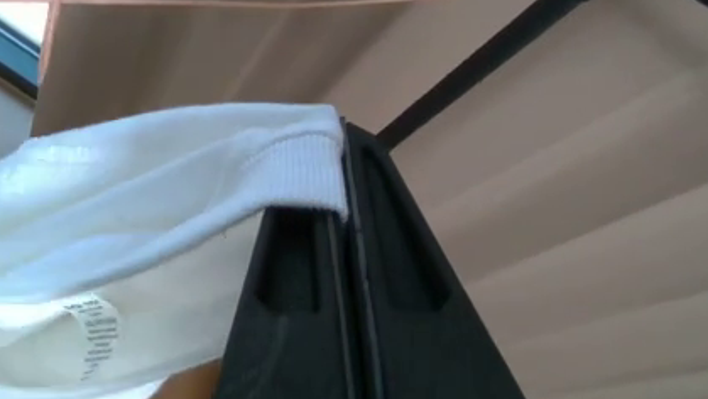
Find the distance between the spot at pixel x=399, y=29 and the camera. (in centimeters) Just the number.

63.2

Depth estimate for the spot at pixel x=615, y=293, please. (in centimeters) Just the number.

89.0

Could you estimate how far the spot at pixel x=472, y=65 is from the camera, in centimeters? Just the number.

39.7

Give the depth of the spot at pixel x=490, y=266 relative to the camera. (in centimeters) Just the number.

93.3

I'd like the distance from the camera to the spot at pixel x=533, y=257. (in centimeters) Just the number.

88.1

